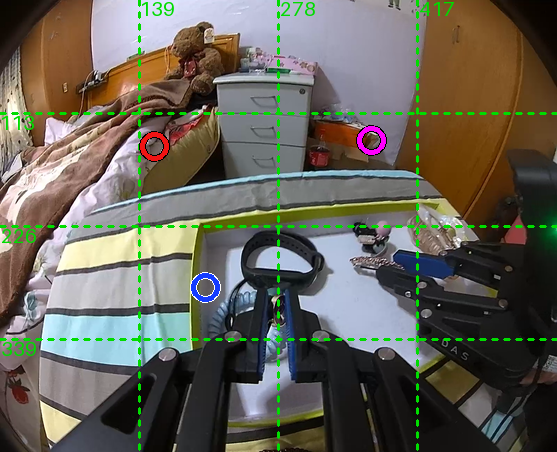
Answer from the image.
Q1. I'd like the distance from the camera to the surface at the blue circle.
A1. 15.0 cm

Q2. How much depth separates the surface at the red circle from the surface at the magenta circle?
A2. 40.4 cm

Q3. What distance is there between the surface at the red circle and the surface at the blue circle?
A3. 64.0 cm

